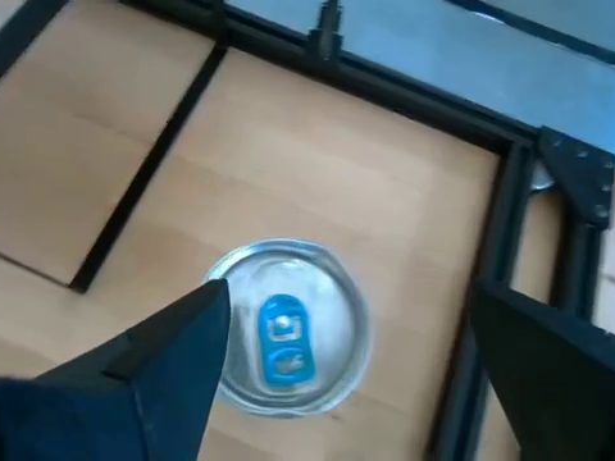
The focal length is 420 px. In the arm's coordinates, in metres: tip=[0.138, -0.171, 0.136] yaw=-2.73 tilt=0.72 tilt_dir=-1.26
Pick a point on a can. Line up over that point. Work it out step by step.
Can: pixel (301, 334)
Spot straight below the gripper: (308, 349)
Offset right in the picture ≈ -0.004 m
Offset up in the picture ≈ 0.008 m
Picture right, in the arm's axes = (cos(yaw), sin(yaw)) = (cos(-2.73), sin(-2.73)) = (-0.916, -0.400)
Picture up, in the arm's axes = (-sin(yaw), cos(yaw)) = (0.400, -0.916)
Move = offset right * picture right + offset up * picture up = -0.004 * (-0.916, -0.400) + 0.008 * (0.400, -0.916) = (0.007, -0.006) m
New position = tip + move = (0.138, -0.171) + (0.007, -0.006) = (0.145, -0.177) m
Distance to move = sqrt(0.007^2 + (-0.006)^2) = 0.009 m
Lined up before moving (within 0.02 m)? 0.009 < 0.02, so yes
